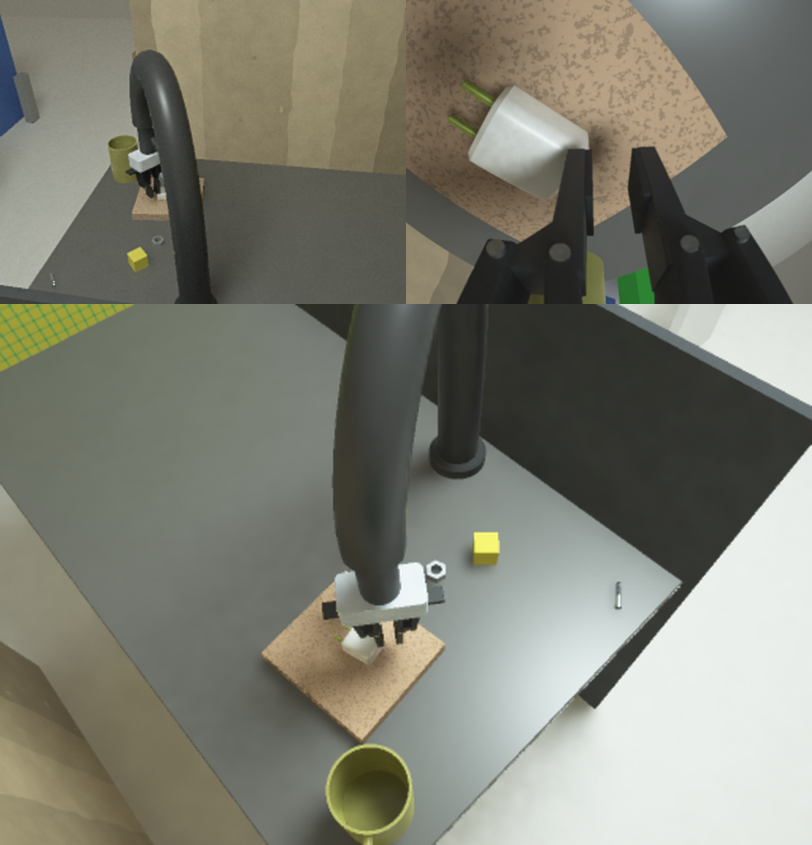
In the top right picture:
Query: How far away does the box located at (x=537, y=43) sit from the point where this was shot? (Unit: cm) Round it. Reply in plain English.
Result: The depth of the box located at (x=537, y=43) is 8 cm.
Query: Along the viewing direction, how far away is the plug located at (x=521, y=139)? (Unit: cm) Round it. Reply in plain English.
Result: The distance from the camera to the plug located at (x=521, y=139) is 8 cm.
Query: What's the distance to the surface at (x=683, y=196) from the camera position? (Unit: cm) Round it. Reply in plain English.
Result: By my estimate, the surface at (x=683, y=196) is 18 cm from the camera.
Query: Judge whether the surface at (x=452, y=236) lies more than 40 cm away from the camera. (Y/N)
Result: N
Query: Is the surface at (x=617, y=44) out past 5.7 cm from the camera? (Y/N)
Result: Y
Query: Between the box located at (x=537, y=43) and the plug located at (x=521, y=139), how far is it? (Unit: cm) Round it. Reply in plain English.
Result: The straight-line distance between the plug located at (x=521, y=139) and the box located at (x=537, y=43) is 4 cm.
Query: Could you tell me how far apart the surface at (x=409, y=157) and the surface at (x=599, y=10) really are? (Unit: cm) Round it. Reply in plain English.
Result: The actual distance between the surface at (x=409, y=157) and the surface at (x=599, y=10) is close to 14 cm.
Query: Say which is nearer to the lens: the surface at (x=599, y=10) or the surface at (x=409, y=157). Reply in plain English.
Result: Of the surface at (x=599, y=10) and the surface at (x=409, y=157), the lower depth value goes to the surface at (x=599, y=10).
